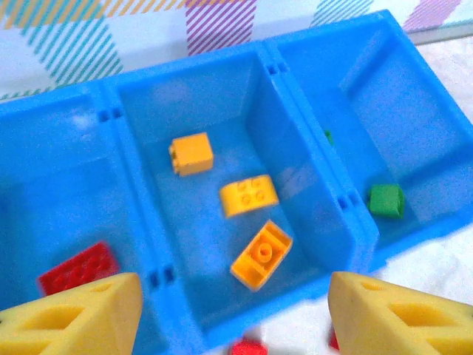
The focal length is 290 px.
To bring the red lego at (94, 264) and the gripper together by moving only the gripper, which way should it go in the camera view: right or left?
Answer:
left
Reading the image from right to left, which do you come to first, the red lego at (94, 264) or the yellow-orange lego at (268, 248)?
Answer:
the yellow-orange lego
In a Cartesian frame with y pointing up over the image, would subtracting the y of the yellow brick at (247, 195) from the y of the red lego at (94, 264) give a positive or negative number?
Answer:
negative
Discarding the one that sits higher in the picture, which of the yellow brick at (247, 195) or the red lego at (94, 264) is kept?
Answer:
the red lego
